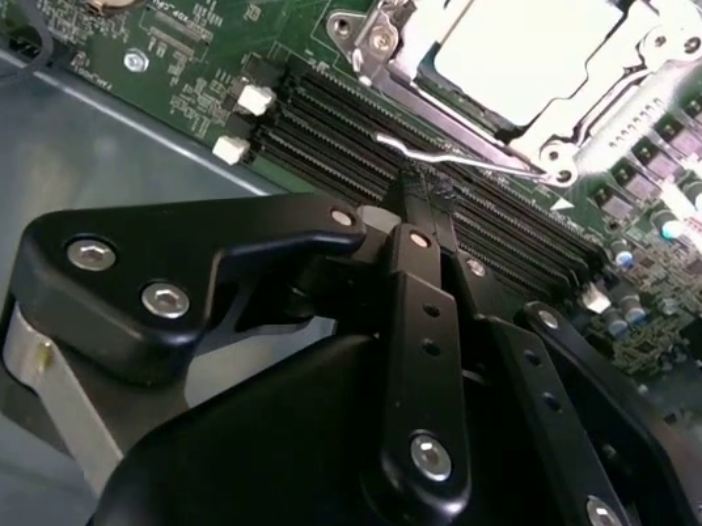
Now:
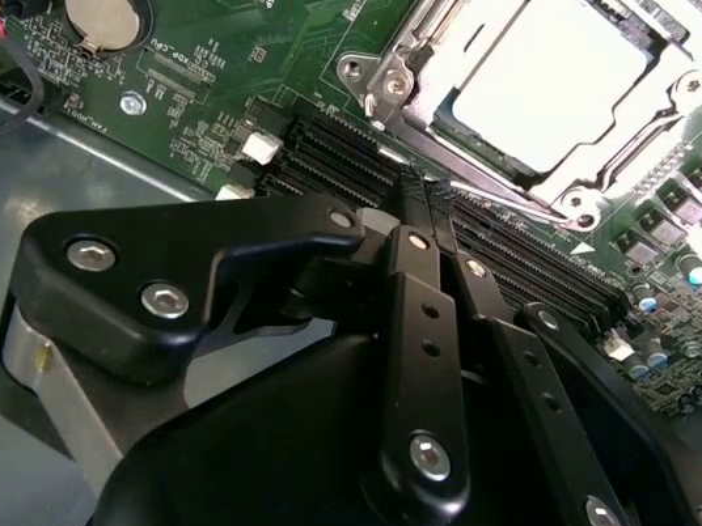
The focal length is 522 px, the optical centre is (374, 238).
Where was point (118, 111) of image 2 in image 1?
[122, 69]
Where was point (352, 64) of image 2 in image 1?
[341, 22]
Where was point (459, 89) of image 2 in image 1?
[440, 43]
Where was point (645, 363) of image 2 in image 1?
[623, 318]
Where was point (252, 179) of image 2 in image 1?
[247, 130]
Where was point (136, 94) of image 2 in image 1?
[139, 52]
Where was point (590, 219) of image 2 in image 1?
[567, 174]
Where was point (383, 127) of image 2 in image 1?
[370, 83]
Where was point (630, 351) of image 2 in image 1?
[608, 303]
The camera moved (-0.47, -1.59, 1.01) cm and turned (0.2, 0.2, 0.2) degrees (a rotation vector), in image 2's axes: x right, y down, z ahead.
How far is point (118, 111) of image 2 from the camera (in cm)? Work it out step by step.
Same point in image 1: (122, 69)
Lens distortion: small
With the camera's turn undone = (122, 69) rotated by (-0.2, -0.2, -0.2) degrees = (119, 72)
Shift in y = 72 - 111 = -39 px
Pixels from centre = 72 - 238 = -166 px
Depth = (focal length · move down - pixels from centre · move ahead) / shift = (522 · (-1.59) - (-166) · 1.01) / (-39) = (-829.98 - (-167.66)) / (-39) = -662.32 / (-39) = 17.0 cm
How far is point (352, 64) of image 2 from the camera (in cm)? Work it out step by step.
Same point in image 1: (341, 22)
Lens distortion: small
With the camera's turn undone = (341, 22) rotated by (-0.2, -0.2, -0.2) degrees = (338, 24)
Shift in y = 24 - 64 = -40 px
Pixels from centre = 24 - 238 = -214 px
Depth = (focal length · move down - pixels from centre · move ahead) / shift = (522 · (-1.59) - (-214) · 1.01) / (-40) = (-829.98 - (-216.14)) / (-40) = -613.84 / (-40) = 15.3 cm
